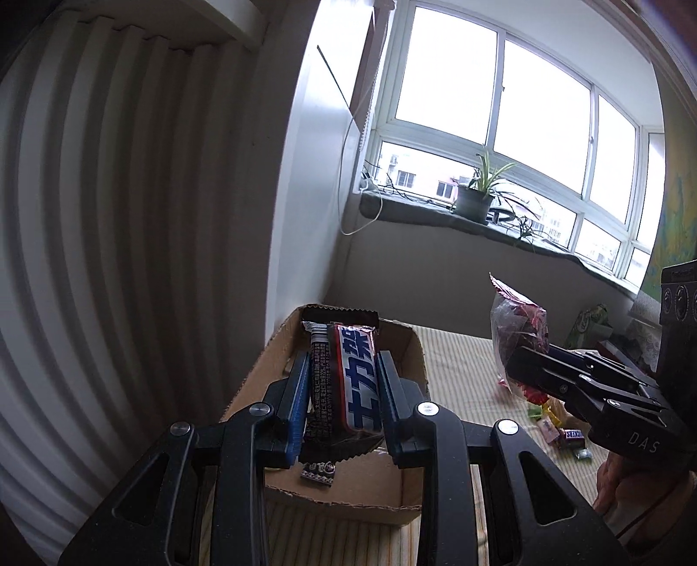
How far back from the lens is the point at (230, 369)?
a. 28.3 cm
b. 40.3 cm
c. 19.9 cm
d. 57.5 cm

a

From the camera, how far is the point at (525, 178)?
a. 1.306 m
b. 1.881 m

a

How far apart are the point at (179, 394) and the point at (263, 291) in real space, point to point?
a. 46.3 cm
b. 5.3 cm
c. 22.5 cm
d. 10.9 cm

c

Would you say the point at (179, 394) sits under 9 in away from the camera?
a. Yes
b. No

b

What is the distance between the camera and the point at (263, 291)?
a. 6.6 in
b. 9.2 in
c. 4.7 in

b

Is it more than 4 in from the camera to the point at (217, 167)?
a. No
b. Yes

b

